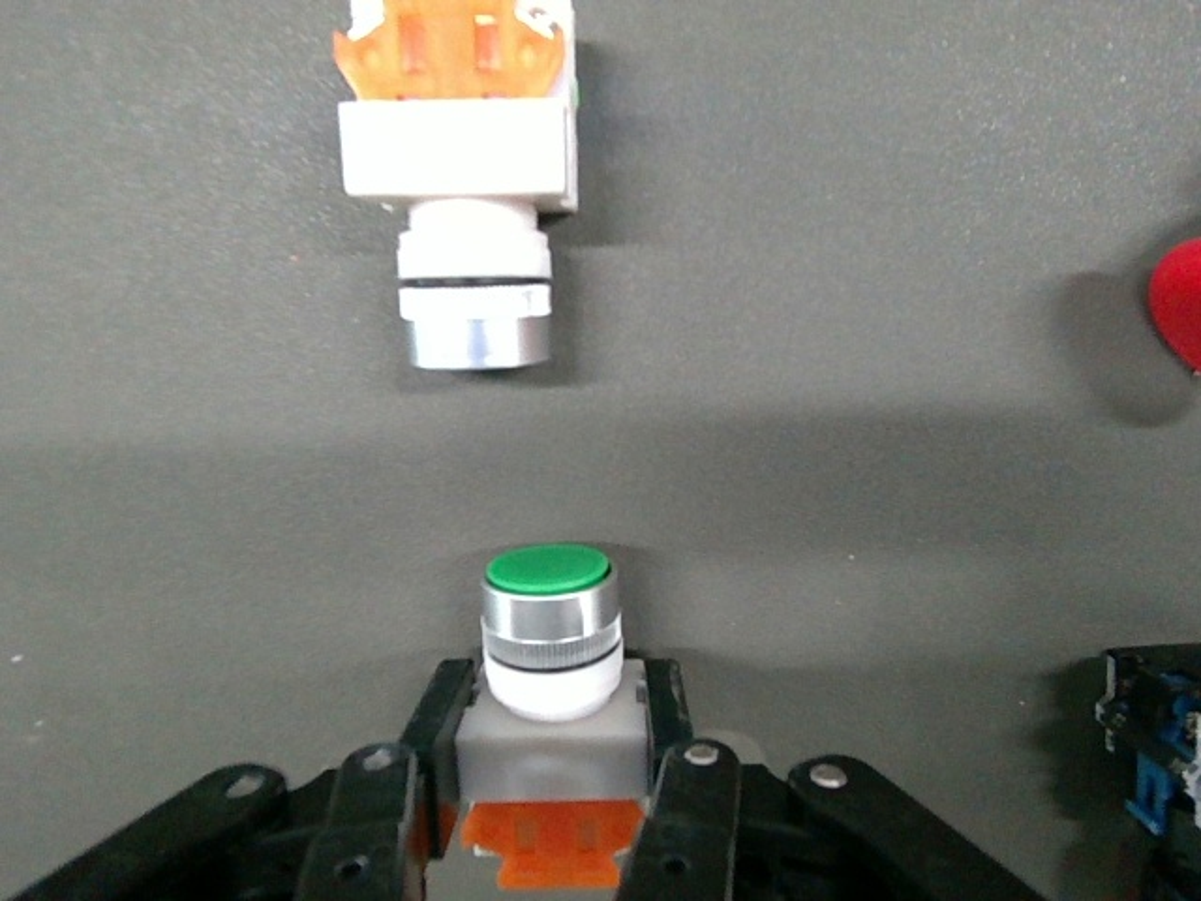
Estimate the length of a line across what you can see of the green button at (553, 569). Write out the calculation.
Actual size ~ 2.4 cm
Edge pixels: (486, 569), (608, 569)
Apparent size = 608 - 486 = 122 px
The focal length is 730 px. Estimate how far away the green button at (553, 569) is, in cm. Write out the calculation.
Depth = focal length * actual size / apparent size = 730 * 2.4 / 122 = 14.4 cm
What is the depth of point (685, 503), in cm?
15.8
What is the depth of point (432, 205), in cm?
12.4
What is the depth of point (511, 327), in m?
0.13
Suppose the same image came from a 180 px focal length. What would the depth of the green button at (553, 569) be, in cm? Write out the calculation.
Depth = focal length * actual size / apparent size = 180 * 2.4 / 122 = 3.5 cm
